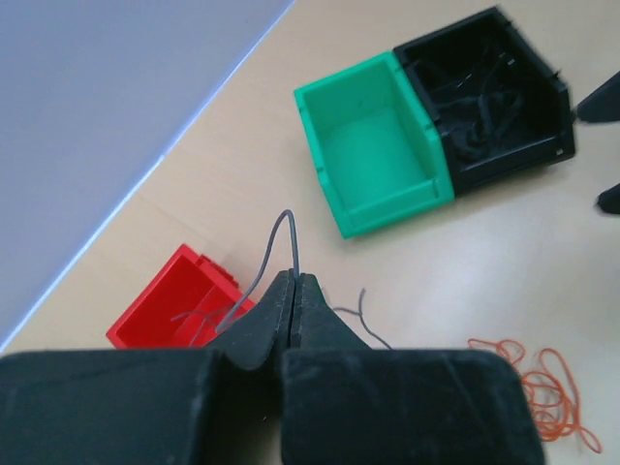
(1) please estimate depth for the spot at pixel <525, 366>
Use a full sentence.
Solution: The spot at pixel <525, 366> appears at a camera distance of 32.6 centimeters.
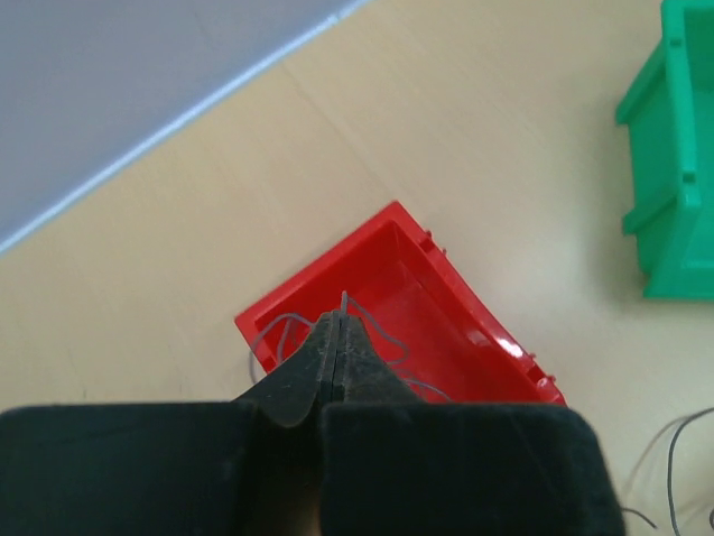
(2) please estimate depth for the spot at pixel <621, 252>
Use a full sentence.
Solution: The spot at pixel <621, 252> appears at a camera distance of 30.8 centimeters.
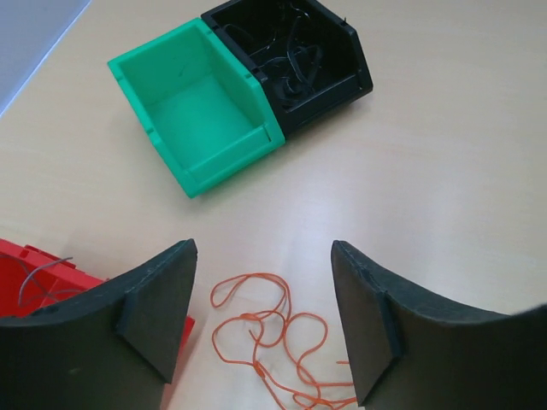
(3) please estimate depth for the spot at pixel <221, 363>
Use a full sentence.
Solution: The spot at pixel <221, 363> appears at a camera distance of 29.8 centimeters.
